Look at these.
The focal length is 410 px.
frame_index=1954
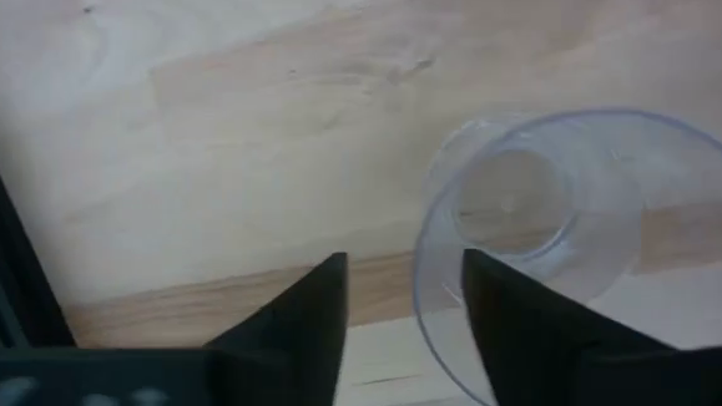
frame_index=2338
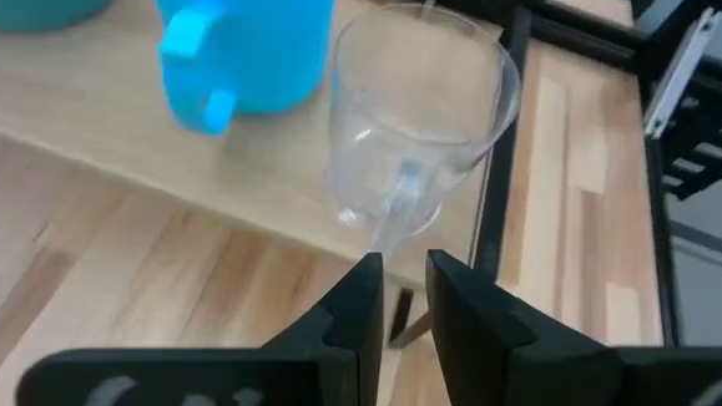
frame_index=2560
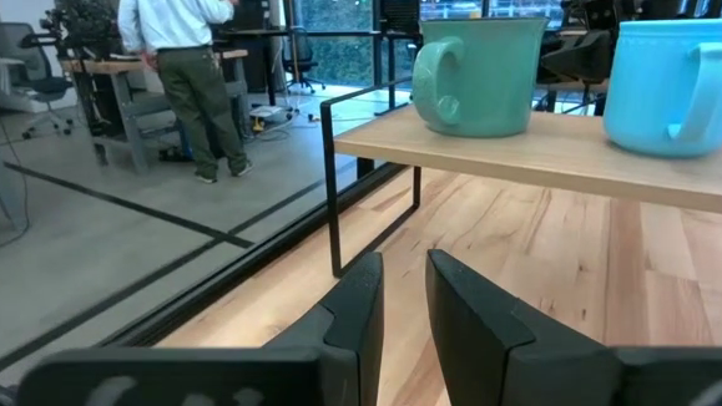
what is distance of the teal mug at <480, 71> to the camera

Approx. 325 mm

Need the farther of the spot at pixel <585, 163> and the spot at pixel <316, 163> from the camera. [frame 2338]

The spot at pixel <585, 163>

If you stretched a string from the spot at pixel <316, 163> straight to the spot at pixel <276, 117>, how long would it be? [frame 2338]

Approx. 38 mm

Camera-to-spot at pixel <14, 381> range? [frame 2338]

Approx. 274 mm

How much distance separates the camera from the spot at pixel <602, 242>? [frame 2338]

Approx. 420 mm

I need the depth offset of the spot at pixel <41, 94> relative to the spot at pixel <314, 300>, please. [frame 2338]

Approx. -126 mm

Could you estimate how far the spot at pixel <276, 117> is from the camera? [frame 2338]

Approx. 234 mm

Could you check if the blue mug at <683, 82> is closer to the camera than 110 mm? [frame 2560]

No

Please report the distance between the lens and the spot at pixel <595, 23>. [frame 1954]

Approx. 149 mm

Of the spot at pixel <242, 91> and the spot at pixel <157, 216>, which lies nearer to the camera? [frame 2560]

The spot at pixel <157, 216>

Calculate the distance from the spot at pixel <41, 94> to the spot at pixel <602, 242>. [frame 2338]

Approx. 482 mm

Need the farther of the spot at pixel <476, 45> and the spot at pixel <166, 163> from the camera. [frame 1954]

The spot at pixel <166, 163>

